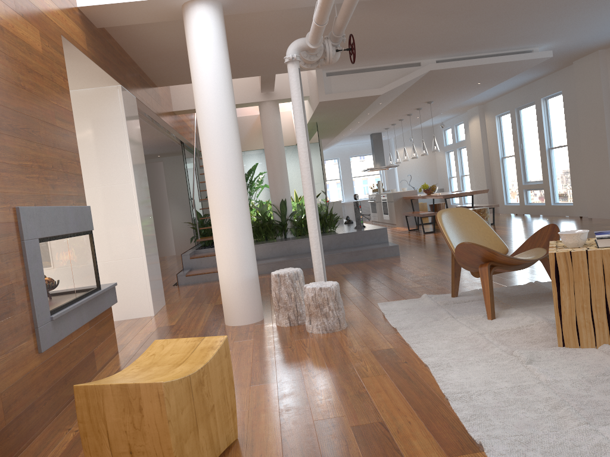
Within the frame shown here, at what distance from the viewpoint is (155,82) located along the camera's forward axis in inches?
271

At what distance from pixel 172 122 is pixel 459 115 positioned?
9264 mm

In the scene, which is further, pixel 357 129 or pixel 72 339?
pixel 357 129

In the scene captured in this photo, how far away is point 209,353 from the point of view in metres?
2.10

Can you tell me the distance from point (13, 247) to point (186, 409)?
51.6 inches

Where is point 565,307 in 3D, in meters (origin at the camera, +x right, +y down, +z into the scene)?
(1.35, 0.41, 2.74)

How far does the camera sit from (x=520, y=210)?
468 inches

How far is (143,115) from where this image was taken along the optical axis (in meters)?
6.82

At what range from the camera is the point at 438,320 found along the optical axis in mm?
3669

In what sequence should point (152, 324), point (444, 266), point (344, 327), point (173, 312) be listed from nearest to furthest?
point (344, 327) → point (152, 324) → point (173, 312) → point (444, 266)

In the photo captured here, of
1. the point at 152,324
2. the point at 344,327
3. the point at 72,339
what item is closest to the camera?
the point at 72,339

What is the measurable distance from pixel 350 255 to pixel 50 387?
16.6 ft

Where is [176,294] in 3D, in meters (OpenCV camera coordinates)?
(-1.56, 0.81, 6.41)

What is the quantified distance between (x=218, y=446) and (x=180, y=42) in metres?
4.45

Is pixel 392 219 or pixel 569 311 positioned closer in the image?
pixel 569 311

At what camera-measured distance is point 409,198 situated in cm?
1211

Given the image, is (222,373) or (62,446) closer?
(222,373)

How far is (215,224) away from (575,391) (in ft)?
9.45

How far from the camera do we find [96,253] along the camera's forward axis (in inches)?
203

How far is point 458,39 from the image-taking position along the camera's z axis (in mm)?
6666

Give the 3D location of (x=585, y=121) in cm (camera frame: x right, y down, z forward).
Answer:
(475, -181, 894)

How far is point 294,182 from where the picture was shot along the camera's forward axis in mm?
12840

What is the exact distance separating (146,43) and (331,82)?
2.92 m
